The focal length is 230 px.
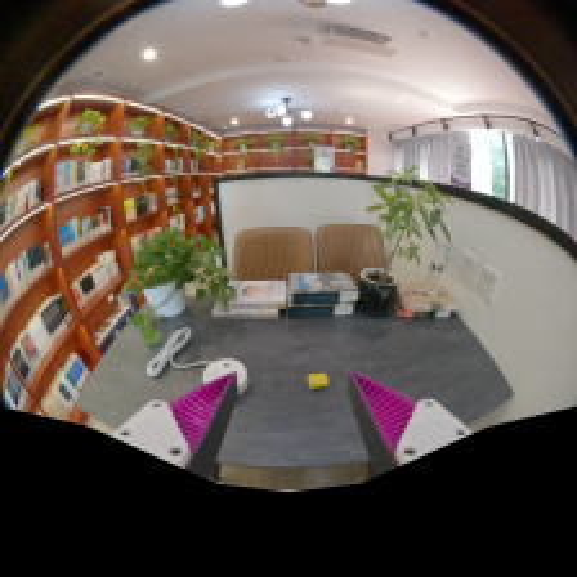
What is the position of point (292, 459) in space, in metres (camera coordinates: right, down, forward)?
(0.006, 0.298, 0.305)

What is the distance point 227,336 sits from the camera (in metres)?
0.62

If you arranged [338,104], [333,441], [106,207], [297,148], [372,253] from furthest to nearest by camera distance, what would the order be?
[297,148]
[338,104]
[106,207]
[372,253]
[333,441]

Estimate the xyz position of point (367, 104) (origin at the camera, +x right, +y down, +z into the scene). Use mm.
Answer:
(1121, -2641, 2248)

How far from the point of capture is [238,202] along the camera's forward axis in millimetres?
1581

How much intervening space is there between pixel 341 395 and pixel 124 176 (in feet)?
7.97

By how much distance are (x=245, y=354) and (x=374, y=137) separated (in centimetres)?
506.0

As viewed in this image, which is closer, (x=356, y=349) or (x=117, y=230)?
(x=356, y=349)

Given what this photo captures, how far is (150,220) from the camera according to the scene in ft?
7.60

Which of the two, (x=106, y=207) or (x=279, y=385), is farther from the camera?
(x=106, y=207)

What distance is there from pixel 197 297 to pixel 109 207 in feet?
5.47

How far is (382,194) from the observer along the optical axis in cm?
60.9

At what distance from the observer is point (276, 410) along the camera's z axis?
0.40 m

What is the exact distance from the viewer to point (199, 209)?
3.73 meters

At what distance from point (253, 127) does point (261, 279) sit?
14.322 feet

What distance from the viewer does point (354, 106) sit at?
2463 millimetres

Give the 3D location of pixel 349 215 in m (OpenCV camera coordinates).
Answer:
(0.457, -0.556, 1.621)

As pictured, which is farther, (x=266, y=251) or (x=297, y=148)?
(x=297, y=148)

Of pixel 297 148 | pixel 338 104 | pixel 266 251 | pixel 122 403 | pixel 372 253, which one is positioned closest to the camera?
pixel 122 403

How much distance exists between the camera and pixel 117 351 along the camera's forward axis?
20.50 inches

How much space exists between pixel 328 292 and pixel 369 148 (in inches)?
184.68

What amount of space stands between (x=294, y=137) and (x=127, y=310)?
4485 millimetres

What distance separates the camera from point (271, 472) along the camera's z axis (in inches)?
31.03
